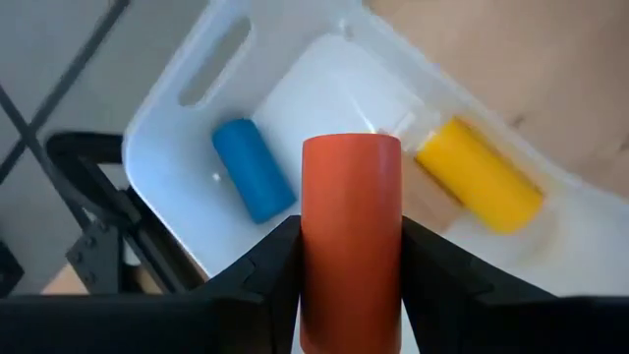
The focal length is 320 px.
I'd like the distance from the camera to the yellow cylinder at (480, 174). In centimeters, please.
15.9cm.

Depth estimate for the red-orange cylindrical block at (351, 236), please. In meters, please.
0.080m.

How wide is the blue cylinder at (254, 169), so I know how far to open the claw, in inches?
1.2in.

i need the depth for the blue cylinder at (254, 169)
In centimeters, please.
19.7cm.

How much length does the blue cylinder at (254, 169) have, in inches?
2.6in.

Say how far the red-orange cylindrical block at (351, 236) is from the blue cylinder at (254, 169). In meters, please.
0.128m.

